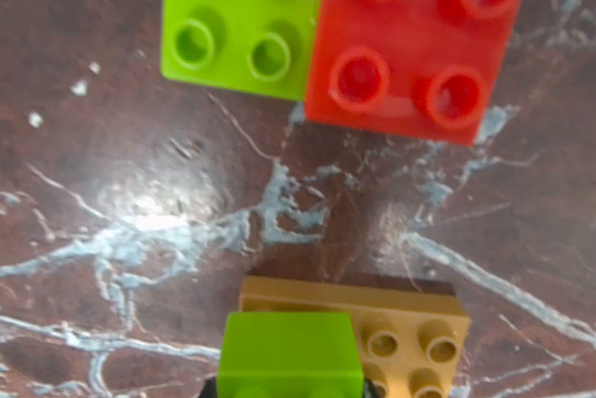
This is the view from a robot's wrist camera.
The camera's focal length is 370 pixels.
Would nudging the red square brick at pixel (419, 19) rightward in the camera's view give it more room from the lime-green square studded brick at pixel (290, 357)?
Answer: yes
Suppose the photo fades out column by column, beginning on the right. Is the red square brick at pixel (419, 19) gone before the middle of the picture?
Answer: yes
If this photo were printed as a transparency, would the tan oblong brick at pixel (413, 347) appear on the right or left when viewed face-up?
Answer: right
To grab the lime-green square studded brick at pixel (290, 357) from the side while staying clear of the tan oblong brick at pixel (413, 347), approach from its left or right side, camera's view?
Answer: left
